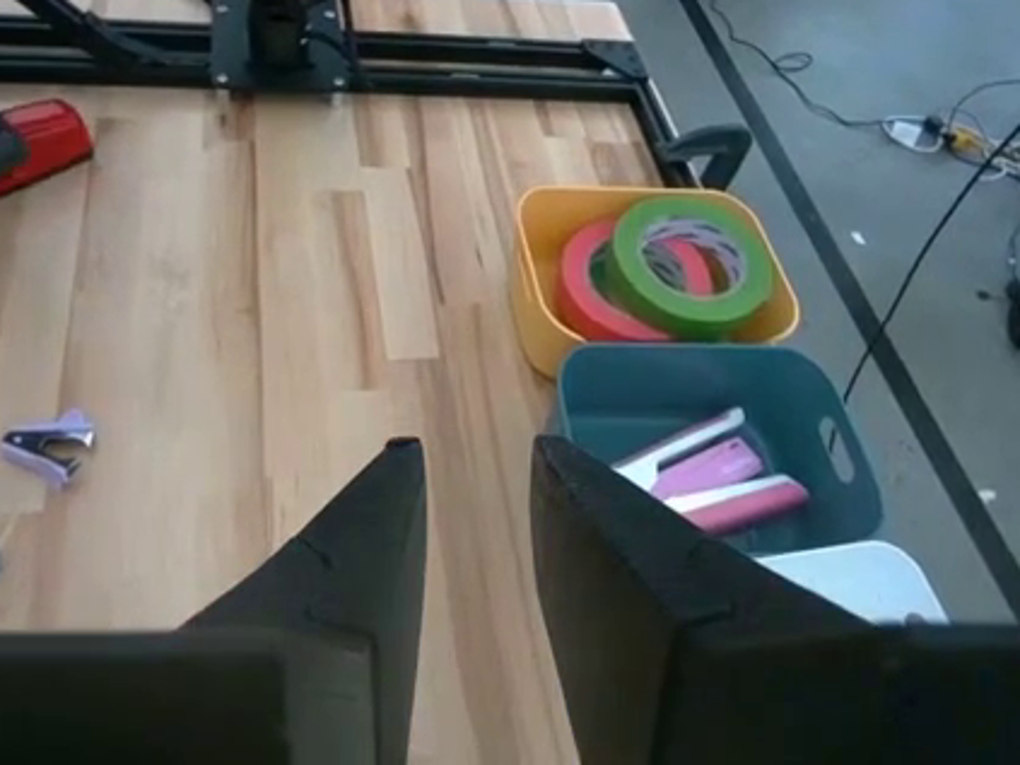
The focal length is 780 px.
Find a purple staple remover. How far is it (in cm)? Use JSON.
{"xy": [22, 447], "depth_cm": 50.1}
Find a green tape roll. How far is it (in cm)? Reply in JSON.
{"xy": [683, 218], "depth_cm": 61.1}
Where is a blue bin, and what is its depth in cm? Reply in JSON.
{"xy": [640, 389], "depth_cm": 56.7}
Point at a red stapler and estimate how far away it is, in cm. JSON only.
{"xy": [18, 146], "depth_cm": 60.2}
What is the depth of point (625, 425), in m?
0.586
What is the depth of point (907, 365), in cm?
181.6
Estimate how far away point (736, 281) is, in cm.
58.1
